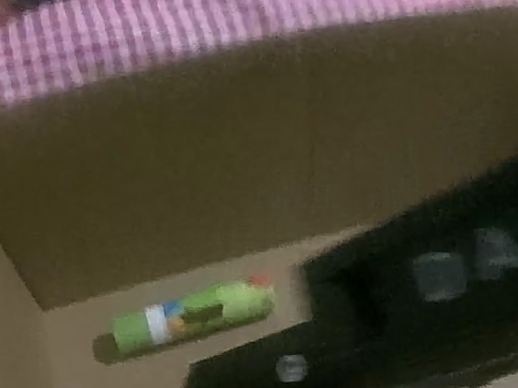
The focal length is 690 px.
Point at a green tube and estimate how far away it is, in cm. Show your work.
Pixel: (239, 303)
Edges: (114, 337), (272, 293)
Apparent span = √((272 − 114)² + (337 − 293)²) = 164 px
Physical span ≈ 6.1 cm
Distance = focal length × physical span ÷ apparent span = 690 × 6.1 ÷ 164 = 25.7 cm
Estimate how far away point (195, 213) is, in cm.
23.8
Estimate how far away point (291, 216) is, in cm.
25.7
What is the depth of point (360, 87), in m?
0.214
